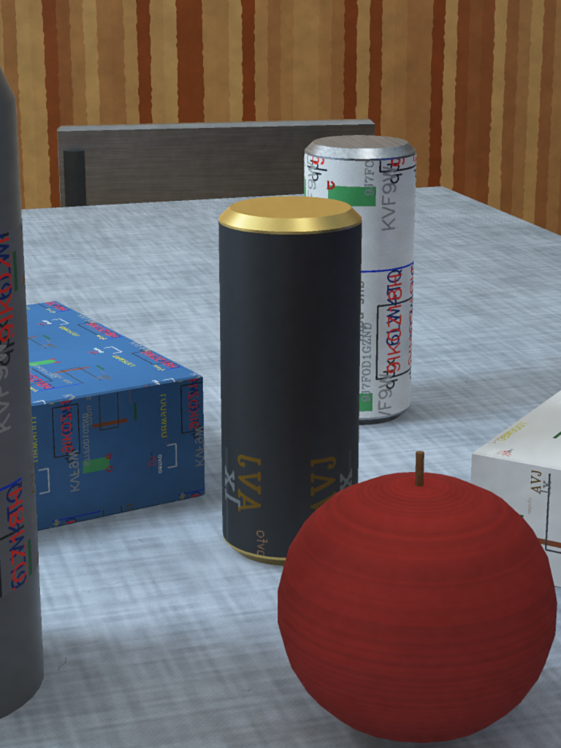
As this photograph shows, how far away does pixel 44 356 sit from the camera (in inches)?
26.49

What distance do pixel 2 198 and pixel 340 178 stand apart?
0.294 meters

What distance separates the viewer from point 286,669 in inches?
20.04

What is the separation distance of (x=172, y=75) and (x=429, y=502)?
11.007 ft

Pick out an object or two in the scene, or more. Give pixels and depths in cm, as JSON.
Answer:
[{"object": "can", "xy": [287, 365], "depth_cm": 56.3}]

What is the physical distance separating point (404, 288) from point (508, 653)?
32.7 centimetres

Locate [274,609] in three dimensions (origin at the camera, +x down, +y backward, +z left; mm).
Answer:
(84, -553, 2)

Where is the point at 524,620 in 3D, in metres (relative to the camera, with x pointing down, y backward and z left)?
(0.069, -0.436, -0.069)

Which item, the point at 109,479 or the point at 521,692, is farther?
the point at 109,479

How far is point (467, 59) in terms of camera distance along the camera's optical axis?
3.807m

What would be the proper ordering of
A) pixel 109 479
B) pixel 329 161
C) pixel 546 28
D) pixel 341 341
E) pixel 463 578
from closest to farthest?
pixel 463 578
pixel 341 341
pixel 109 479
pixel 329 161
pixel 546 28

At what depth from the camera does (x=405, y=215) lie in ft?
2.387

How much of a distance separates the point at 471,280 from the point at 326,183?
13.58 inches

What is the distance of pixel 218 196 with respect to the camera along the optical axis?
6.761 feet

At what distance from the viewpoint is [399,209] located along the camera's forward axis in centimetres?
72.3

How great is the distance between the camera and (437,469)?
2.269ft

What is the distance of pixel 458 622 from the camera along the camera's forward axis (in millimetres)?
426

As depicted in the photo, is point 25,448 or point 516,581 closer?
point 516,581
